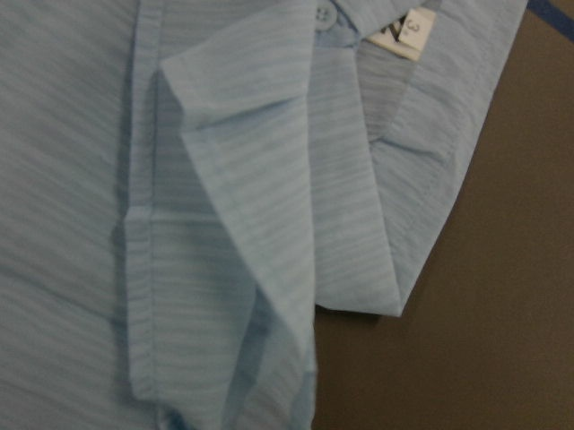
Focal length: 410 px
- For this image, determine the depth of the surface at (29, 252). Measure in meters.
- roughly 0.131 meters
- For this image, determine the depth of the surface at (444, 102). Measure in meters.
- roughly 0.176 meters
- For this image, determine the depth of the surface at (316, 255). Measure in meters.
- roughly 0.156 meters
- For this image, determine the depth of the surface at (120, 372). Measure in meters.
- roughly 0.137 meters
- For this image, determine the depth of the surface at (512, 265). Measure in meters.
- roughly 0.186 meters
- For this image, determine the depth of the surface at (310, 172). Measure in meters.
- roughly 0.159 meters
